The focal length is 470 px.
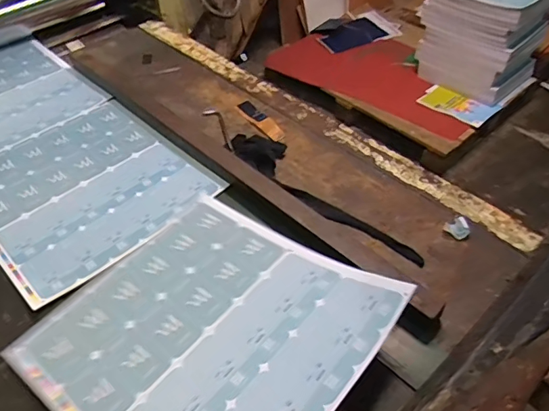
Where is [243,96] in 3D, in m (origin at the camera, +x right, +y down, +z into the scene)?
(-0.068, -0.242, 1.046)

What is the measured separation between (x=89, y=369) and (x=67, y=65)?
2.692ft

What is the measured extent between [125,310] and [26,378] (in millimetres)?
138

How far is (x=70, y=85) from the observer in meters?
1.088

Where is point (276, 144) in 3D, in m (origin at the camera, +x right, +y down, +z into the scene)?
(0.004, -0.116, 0.892)

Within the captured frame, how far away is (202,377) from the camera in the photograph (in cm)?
55.9

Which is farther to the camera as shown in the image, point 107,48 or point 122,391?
point 107,48

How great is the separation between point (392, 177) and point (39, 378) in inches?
24.83

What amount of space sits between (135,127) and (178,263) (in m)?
0.398

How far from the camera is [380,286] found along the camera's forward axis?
591 millimetres

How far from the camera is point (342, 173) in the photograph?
86.6 centimetres

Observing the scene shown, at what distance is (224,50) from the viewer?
8.921 ft

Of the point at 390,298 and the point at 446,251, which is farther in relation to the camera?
the point at 446,251

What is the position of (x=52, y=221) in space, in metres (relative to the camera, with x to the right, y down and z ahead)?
(-0.374, 0.027, 0.803)

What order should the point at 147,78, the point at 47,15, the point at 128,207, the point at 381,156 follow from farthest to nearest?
1. the point at 47,15
2. the point at 147,78
3. the point at 381,156
4. the point at 128,207

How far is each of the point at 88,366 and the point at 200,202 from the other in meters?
0.302

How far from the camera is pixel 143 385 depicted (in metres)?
0.567

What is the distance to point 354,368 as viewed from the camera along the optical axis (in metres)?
0.520

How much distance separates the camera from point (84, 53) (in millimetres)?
1125

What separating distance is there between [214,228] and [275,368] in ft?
0.877

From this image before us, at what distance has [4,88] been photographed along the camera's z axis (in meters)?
1.093

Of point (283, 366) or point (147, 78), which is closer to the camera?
point (283, 366)

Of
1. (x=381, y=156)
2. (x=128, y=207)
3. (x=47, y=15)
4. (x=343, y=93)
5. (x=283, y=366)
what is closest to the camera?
(x=283, y=366)
